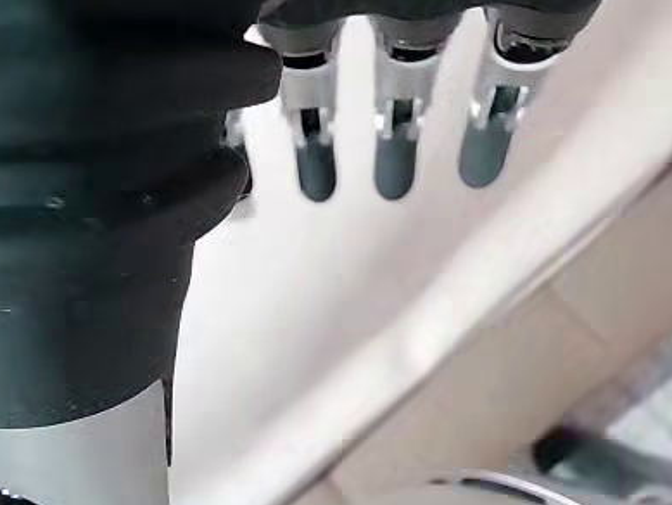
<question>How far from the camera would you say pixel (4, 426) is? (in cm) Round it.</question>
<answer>6 centimeters</answer>
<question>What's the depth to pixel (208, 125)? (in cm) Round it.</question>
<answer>7 centimeters</answer>
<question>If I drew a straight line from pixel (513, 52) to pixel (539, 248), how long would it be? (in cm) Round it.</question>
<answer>21 centimeters</answer>
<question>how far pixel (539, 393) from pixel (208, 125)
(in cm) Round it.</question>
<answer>29 centimeters</answer>
